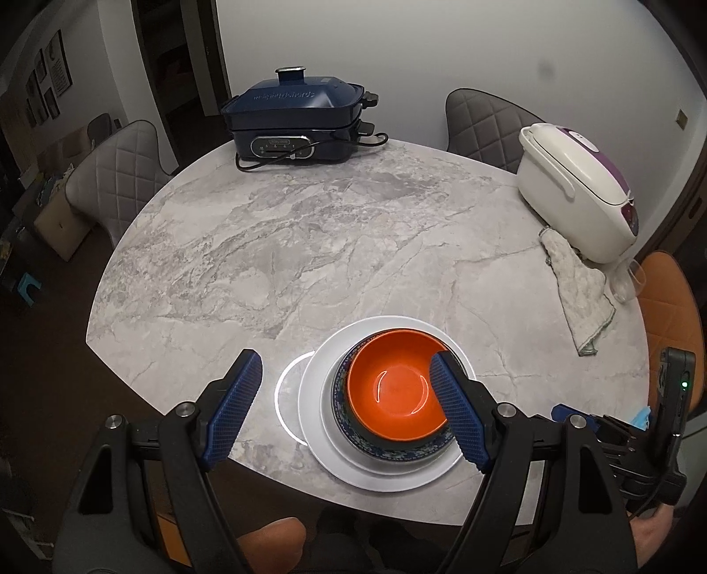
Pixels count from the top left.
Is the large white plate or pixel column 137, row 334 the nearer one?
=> The large white plate
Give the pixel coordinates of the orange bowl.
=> column 393, row 384
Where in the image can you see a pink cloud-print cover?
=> Not in view
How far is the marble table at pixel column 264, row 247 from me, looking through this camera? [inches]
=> 18.1 inches
